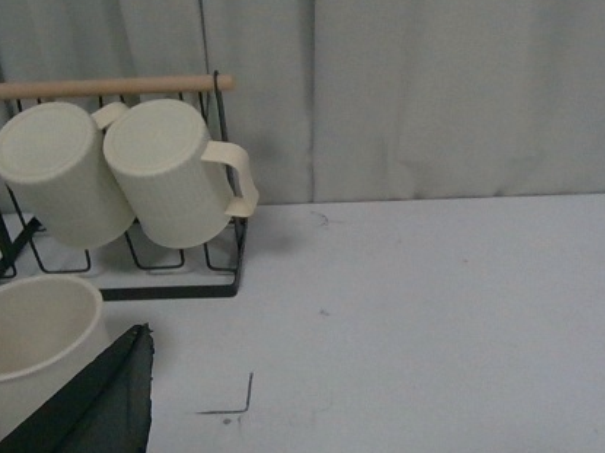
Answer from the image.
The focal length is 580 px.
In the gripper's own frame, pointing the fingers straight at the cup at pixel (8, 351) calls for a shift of 8.6 in to the left and 8.5 in down.
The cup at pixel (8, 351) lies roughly 14.7 in from the fingertips.
